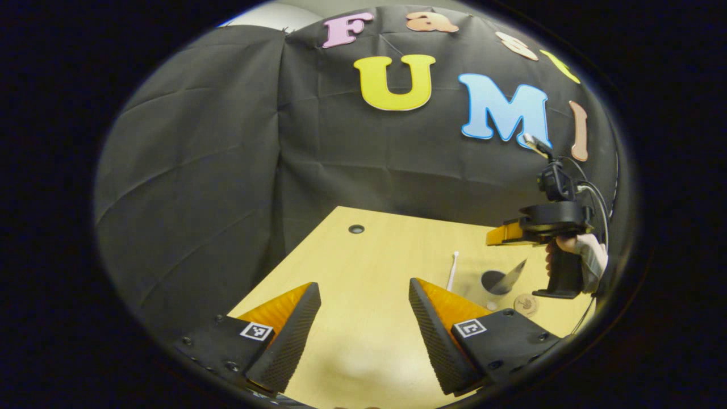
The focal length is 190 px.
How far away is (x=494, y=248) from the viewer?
0.499 metres

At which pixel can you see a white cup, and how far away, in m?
(492,282), 0.297 m

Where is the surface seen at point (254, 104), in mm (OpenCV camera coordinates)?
(-539, -574, 632)

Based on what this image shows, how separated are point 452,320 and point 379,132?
0.761m

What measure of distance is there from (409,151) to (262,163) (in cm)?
70.6

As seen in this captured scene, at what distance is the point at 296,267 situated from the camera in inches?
17.71

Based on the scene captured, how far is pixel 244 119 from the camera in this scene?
61.2cm

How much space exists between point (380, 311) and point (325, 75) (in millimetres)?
1073

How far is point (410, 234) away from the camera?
609mm

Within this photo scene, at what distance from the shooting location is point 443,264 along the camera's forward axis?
46.1cm

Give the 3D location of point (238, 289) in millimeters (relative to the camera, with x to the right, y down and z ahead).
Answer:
(-636, 480, 661)

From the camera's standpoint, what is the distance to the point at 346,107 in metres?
0.703

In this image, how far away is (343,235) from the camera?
60.3 centimetres

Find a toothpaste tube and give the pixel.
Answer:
(513,272)

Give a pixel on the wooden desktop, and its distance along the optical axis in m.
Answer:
[369,256], 0.506 m

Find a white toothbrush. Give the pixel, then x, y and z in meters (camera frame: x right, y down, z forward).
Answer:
(452, 271), at (0.247, 0.206, 0.426)

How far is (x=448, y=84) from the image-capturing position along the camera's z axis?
1.623 ft

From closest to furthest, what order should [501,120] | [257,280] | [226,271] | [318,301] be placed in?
[318,301] < [501,120] < [226,271] < [257,280]

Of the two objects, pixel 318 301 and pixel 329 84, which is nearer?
pixel 318 301

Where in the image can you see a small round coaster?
(525,304)

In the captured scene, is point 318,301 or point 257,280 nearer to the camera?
point 318,301

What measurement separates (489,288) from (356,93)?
36.14 inches
